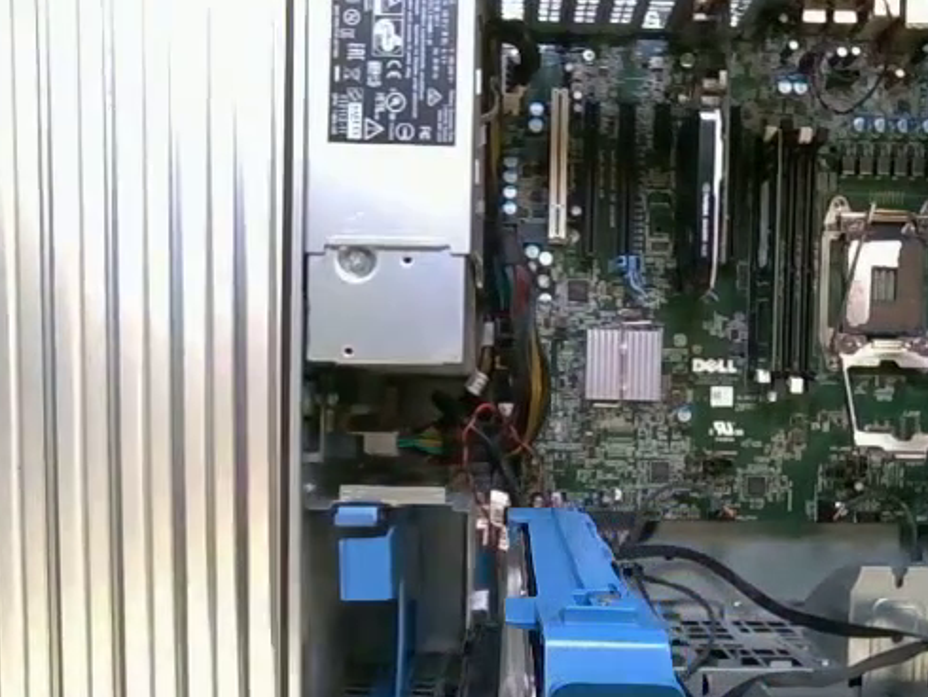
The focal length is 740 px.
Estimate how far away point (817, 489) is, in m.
0.45
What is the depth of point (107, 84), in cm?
45.4
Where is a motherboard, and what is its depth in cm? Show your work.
Pixel: (767, 228)
Edges: (760, 518), (769, 32)
Apparent size = sqrt((769 - 760)^2 + (518 - 32)^2) = 486 px
Actual size: about 28.9 cm
Distance = focal length * actual size / apparent size = 740 * 28.9 / 486 = 44.0 cm
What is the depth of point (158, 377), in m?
0.46
